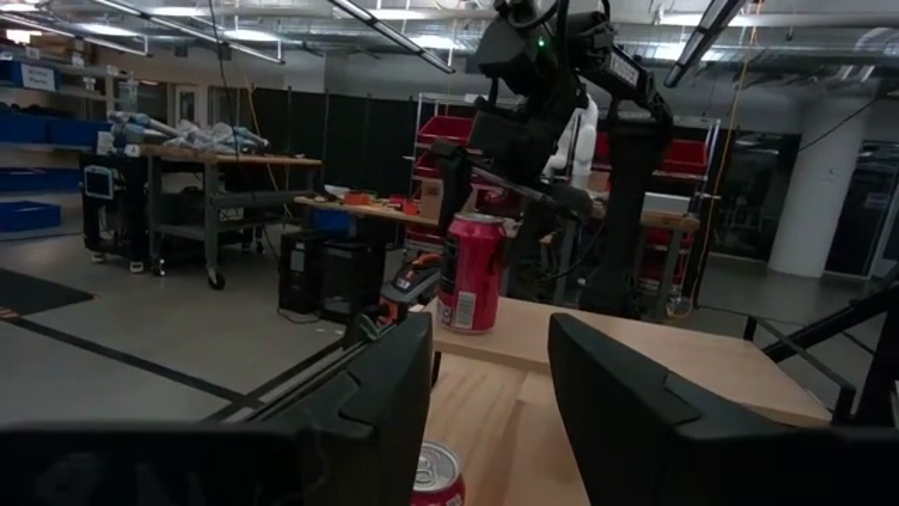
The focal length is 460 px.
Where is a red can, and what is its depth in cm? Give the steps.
Position in the image: (475, 234)
Opposite edges: (463, 332), (478, 213)
Span in pixels = √((478 − 463)² + (332 − 213)²) = 120 px
Actual span ≈ 12.8 cm
Depth = focal length × actual span / span in pixels = 460 × 12.8 / 120 = 49.1 cm
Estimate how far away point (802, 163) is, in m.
4.542
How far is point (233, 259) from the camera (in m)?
4.130
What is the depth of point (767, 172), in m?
4.629
